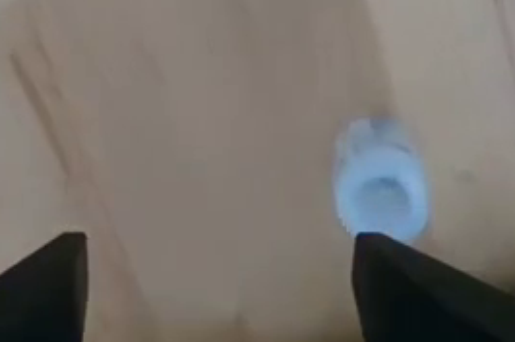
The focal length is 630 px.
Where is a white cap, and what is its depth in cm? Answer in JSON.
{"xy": [380, 174], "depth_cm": 21.0}
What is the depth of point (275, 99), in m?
0.276
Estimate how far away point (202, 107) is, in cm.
28.6
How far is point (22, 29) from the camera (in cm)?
30.0
